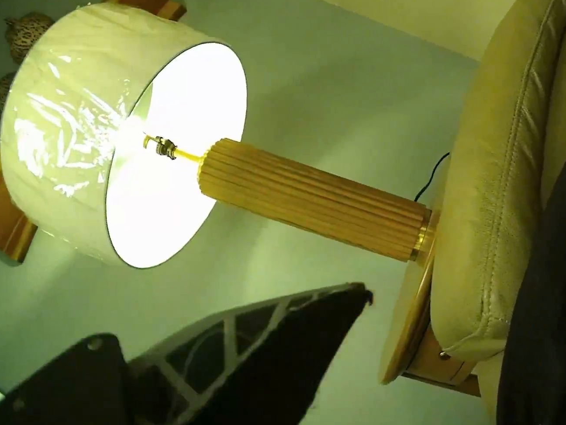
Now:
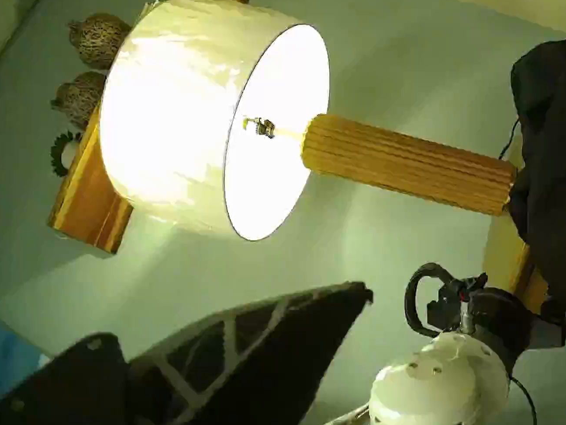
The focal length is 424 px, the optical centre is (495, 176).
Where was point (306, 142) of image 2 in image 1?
[204, 167]
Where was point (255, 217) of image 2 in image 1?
[143, 245]
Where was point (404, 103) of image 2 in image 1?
[326, 134]
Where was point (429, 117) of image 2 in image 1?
[357, 148]
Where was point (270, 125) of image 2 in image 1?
[171, 146]
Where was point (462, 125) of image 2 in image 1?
[390, 159]
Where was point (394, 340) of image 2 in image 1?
hidden
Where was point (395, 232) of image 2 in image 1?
[305, 267]
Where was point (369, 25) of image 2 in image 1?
[304, 48]
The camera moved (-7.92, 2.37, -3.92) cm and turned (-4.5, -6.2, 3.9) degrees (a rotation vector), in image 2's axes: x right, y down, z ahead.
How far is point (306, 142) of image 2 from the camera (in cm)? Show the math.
Same point in image 1: (204, 167)
Lens distortion: too large to triangulate
Estimated depth ≈ 81.1 cm
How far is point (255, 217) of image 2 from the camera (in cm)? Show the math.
Same point in image 1: (143, 245)
Lens distortion: too large to triangulate
Estimated depth ≈ 85.6 cm
